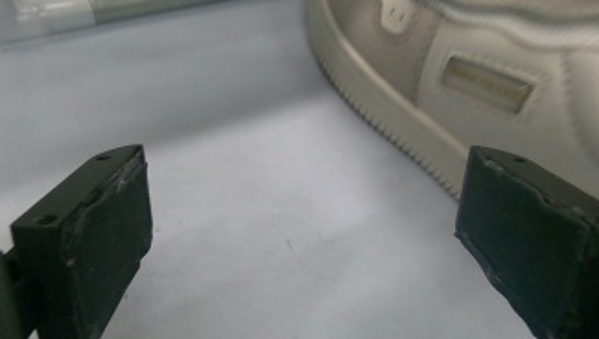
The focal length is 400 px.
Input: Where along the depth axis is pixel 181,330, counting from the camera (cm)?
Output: about 10.7cm
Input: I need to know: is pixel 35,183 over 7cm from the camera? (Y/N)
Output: Y
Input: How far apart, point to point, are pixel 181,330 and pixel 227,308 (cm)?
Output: about 1.4cm
